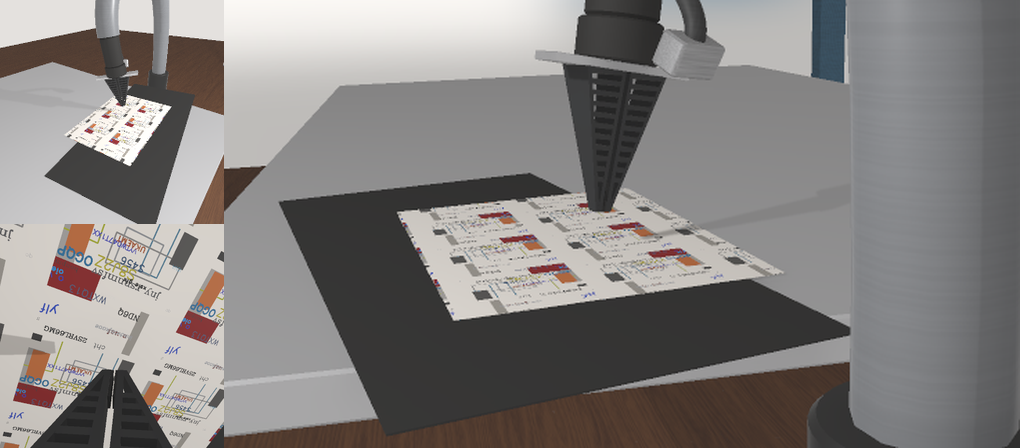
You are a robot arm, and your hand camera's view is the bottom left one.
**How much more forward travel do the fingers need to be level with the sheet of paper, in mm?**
About 27 mm.

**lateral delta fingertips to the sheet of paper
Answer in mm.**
Right 5 mm.

